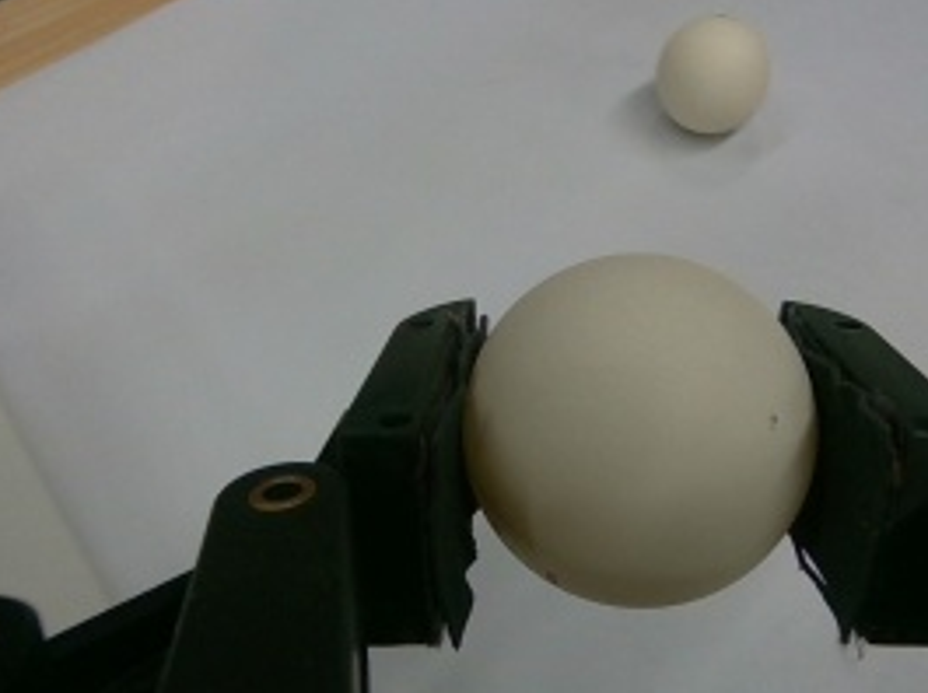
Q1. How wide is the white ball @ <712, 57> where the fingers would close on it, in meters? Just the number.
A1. 0.039

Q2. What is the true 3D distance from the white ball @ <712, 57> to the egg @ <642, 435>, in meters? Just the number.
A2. 0.215

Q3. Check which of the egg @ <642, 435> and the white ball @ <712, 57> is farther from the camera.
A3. white ball

